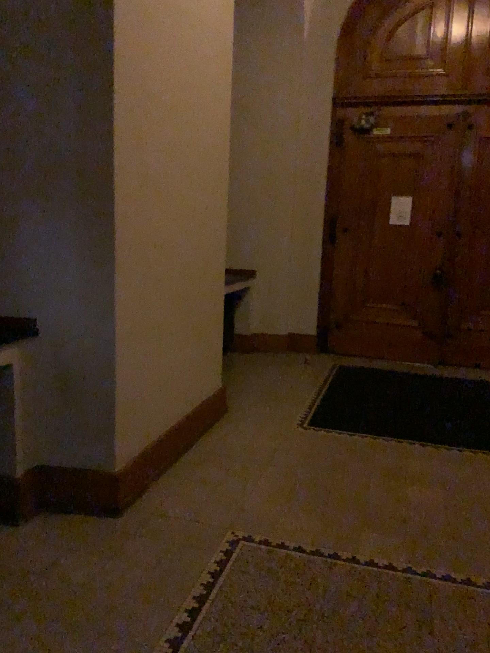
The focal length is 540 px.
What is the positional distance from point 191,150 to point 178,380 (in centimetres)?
140

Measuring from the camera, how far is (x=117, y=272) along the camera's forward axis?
2584 millimetres

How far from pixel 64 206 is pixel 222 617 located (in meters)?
1.85

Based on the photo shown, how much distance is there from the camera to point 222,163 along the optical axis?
3873 mm

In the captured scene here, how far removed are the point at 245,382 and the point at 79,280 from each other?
2587 mm

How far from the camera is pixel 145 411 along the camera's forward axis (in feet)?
9.60

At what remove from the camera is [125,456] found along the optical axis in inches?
111

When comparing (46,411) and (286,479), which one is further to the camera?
(286,479)

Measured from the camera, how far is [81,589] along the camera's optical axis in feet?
6.84

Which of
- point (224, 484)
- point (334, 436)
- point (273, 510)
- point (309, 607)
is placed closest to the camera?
point (309, 607)

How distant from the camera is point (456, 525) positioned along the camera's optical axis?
104 inches

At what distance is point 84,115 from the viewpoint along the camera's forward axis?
2414 millimetres

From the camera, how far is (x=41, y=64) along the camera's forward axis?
7.88 ft

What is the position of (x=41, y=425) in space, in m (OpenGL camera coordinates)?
(-0.99, -0.52, -2.64)

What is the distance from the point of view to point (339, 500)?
285 cm

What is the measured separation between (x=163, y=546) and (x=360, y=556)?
33.9 inches

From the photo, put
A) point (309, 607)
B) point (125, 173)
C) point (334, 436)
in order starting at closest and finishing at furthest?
point (309, 607) < point (125, 173) < point (334, 436)

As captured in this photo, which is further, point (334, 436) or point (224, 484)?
point (334, 436)

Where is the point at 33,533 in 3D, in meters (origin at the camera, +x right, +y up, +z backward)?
(-0.95, -0.97, -2.45)

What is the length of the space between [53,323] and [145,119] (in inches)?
42.7

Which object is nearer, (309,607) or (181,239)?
(309,607)

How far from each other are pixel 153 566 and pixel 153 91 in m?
2.20

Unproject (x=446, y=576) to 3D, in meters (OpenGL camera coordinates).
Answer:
(0.84, -1.06, -2.24)
